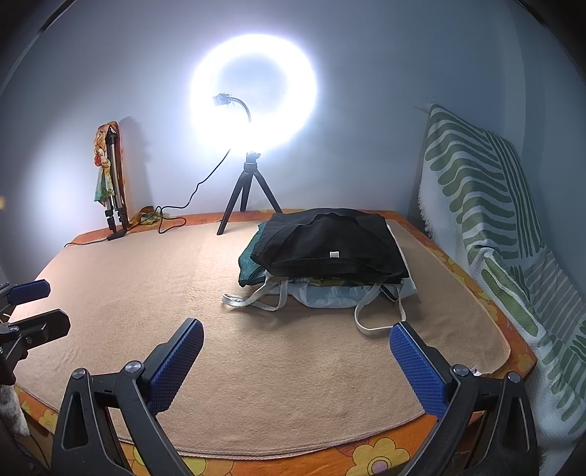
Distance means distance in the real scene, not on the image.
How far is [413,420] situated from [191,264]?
438mm

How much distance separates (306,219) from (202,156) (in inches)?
14.69

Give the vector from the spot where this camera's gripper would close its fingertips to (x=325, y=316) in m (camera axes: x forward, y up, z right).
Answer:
(0.185, -0.052, 0.043)

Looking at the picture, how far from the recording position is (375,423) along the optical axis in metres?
0.179

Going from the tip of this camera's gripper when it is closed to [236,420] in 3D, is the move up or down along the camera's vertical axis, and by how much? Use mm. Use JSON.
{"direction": "down", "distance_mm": 134}

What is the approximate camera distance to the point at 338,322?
0.305 metres

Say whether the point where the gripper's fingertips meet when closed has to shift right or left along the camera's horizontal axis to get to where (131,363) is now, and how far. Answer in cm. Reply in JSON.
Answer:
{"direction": "left", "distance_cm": 6.4}

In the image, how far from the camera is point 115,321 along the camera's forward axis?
0.264m

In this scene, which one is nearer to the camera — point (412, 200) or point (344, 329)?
point (344, 329)

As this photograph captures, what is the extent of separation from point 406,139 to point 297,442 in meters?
0.783

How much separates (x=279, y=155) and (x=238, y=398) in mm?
572

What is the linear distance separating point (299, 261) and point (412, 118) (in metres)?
0.627

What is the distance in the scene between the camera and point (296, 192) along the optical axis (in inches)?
25.51

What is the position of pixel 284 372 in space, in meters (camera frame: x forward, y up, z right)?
(0.237, -0.137, -0.012)

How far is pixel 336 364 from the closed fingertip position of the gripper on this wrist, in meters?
0.161

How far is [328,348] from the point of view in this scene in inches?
10.57

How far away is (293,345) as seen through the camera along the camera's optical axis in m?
0.271

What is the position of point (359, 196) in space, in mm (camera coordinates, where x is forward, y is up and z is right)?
(681, 184, 205)

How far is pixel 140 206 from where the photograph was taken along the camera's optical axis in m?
0.575

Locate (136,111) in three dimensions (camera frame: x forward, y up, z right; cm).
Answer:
(41.9, 40.2, -44.6)

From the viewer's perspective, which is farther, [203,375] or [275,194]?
[275,194]

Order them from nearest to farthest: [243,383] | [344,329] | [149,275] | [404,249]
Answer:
[243,383] → [344,329] → [149,275] → [404,249]

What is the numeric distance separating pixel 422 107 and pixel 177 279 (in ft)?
2.731

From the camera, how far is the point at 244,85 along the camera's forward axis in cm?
41.1

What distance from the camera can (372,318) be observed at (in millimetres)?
306

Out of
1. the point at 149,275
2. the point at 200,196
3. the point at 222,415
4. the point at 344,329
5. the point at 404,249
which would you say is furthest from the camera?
the point at 200,196

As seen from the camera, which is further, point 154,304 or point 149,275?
point 149,275
